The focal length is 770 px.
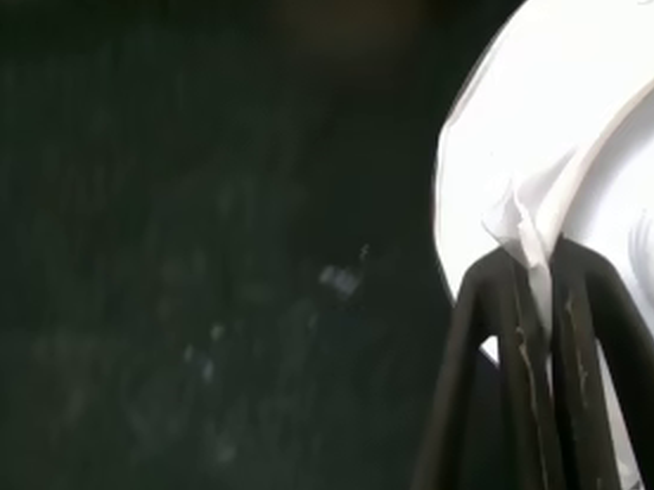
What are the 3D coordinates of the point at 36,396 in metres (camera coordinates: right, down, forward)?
(-0.078, 0.042, 0.227)

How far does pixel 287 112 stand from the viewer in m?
0.220

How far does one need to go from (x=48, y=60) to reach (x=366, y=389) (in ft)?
0.404

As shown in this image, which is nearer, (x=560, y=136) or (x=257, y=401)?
(x=560, y=136)

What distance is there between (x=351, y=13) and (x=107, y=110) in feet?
0.232

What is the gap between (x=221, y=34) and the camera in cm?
21.9

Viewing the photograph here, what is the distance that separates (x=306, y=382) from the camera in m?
0.225

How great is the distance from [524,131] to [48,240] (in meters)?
0.148

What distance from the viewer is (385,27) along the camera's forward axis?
218 mm

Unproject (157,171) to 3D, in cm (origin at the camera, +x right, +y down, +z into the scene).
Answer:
(-4.4, -2.0, 22.2)

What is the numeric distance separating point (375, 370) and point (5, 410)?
102 millimetres

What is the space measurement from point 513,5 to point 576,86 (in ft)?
0.350

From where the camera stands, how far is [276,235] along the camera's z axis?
0.731 ft

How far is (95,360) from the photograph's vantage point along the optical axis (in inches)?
8.90

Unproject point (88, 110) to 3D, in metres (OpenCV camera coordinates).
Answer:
(-0.061, -0.035, 0.222)

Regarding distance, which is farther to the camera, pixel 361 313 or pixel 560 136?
pixel 361 313

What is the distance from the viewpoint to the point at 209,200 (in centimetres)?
22.2

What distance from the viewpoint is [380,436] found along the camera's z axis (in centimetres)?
22.5

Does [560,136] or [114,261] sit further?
[114,261]

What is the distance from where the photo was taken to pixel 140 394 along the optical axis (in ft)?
0.742

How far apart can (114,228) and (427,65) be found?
9.7cm
